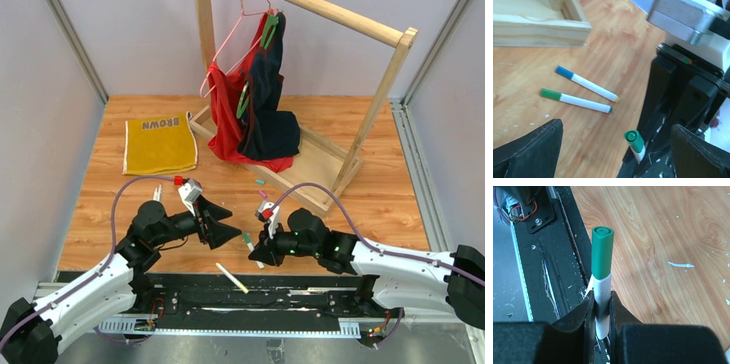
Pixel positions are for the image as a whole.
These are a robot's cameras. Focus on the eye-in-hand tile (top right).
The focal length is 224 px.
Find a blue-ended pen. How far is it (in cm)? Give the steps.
Location: (586, 83)
Endpoints: (556, 68), (618, 100)
Apparent size = √((618 - 556)² + (100 - 68)²) = 70 px
Actual size ≈ 12.3 cm
Distance = focal length × actual size / apparent size = 224 × 12.3 / 70 = 39.4 cm
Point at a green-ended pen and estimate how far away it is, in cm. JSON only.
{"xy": [575, 100], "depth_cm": 36.0}
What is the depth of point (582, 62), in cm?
42.6
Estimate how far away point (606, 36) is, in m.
0.51
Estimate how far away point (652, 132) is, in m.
0.23
